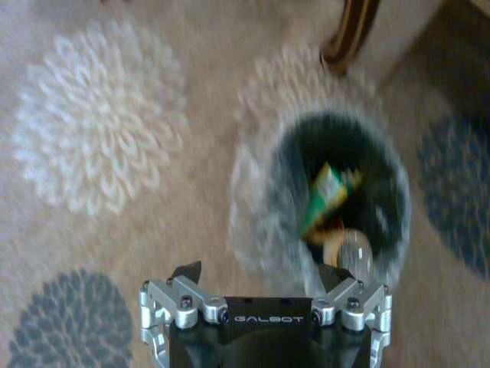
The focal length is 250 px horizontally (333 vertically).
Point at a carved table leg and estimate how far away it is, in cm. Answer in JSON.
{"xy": [348, 34], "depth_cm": 69.6}
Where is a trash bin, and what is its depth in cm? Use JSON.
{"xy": [329, 202], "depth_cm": 53.0}
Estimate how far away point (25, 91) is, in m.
0.715
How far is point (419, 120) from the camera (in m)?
0.759
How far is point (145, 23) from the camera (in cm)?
78.2
